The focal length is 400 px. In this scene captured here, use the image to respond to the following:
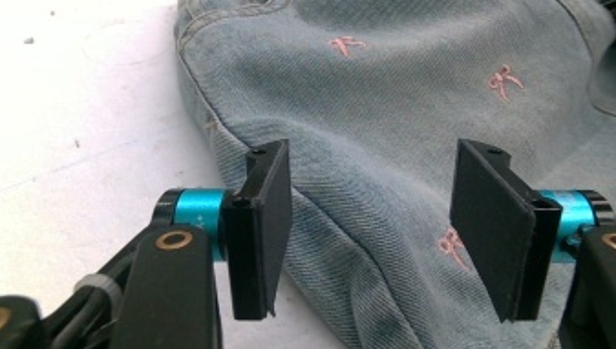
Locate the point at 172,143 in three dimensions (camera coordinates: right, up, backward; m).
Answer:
(-0.064, 0.015, -0.193)

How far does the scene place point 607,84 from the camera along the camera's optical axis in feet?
0.763

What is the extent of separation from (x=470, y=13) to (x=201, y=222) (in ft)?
0.635

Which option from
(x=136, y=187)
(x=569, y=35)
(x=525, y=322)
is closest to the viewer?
(x=525, y=322)

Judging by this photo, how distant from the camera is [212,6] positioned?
203 mm

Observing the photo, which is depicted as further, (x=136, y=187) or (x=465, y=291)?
(x=136, y=187)

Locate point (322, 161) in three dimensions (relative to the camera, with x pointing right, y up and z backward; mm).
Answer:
(6, 5, -142)

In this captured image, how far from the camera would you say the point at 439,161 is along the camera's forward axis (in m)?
0.185

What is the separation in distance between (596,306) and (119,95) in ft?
0.722

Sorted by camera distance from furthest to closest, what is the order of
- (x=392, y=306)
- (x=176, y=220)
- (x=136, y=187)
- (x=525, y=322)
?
(x=136, y=187), (x=525, y=322), (x=392, y=306), (x=176, y=220)

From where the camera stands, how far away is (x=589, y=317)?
6.6 cm

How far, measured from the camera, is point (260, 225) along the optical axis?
0.261 ft

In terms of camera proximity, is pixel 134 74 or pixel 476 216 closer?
pixel 476 216

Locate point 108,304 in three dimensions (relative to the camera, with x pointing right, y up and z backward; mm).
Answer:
(-33, -21, -68)

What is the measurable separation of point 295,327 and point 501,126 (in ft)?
0.461

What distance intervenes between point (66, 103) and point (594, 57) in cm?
29.4

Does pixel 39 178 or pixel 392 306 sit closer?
pixel 392 306

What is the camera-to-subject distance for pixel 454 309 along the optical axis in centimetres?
12.6

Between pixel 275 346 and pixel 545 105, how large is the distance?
0.594 ft

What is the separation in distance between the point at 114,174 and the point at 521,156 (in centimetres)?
19.1

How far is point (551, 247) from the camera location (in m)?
0.074

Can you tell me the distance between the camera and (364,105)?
0.185 meters

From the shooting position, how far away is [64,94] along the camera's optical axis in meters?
0.214
